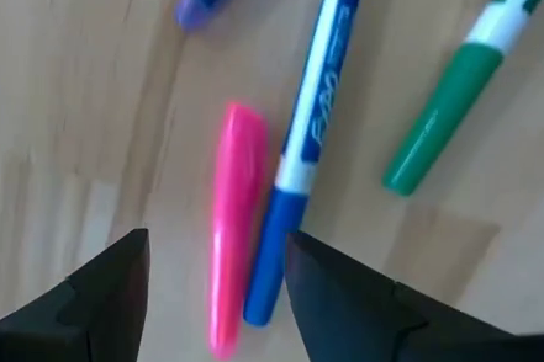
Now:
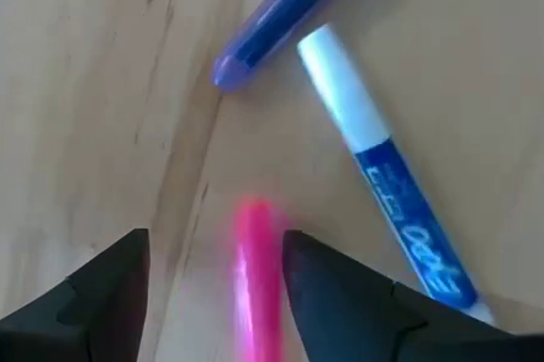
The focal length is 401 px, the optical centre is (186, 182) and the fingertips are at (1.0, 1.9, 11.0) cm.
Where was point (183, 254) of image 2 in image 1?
[156, 173]
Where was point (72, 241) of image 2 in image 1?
[57, 169]
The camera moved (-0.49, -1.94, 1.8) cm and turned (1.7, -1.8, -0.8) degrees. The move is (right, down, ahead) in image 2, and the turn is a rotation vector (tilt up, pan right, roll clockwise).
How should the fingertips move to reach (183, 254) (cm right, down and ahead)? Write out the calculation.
Match in image 1: (156, 173)
Lens distortion: small
Without the rotation = (156, 173) rotated by (-1.7, 1.8, 0.8) degrees = (169, 185)
Disparity in y = 185 - 254 = -69 px
Pixels from centre = 185 - 182 = 3 px
Depth = (focal length · move down - pixels from centre · move ahead) / disparity = (401 · (-1.94) - 3 · 1.8) / (-69) = (-777.94 - 5.4) / (-69) = -783.34 / (-69) = 11.4 cm
Right of the camera = (x - centre x) · depth / focal length = (183 - 186) · 11.4 / 401 = -0.1 cm
Down from the camera = (y - centre y) · depth / focal length = (254 - 182) · 11.4 / 401 = 2.0 cm
From the fingertips = (right, down, depth) - fingertips = (-0.1, 2.0, 11.4) - (1.0, 1.9, 11.0) = (-1.1, 0.1, 0.4) cm
Would the fingertips close on that exact spot? yes
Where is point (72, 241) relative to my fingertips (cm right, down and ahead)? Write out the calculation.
Match in image 1: (57, 169)
Lens distortion: small
Without the rotation = (57, 169) rotated by (-1.7, 1.8, 0.8) degrees = (71, 179)
Disparity in y = 179 - 241 = -62 px
Pixels from centre = 179 - 182 = -3 px
Depth = (focal length · move down - pixels from centre · move ahead) / disparity = (401 · (-1.94) - (-3) · 1.8) / (-62) = (-777.94 - (-5.4)) / (-62) = -772.54 / (-62) = 12.5 cm
Right of the camera = (x - centre x) · depth / focal length = (72 - 186) · 12.5 / 401 = -3.6 cm
Down from the camera = (y - centre y) · depth / focal length = (241 - 182) · 12.5 / 401 = 1.8 cm
From the fingertips = (right, down, depth) - fingertips = (-3.6, 1.8, 12.5) - (1.0, 1.9, 11.0) = (-4.6, -0.1, 1.5) cm
Would the fingertips close on that exact spot? maybe
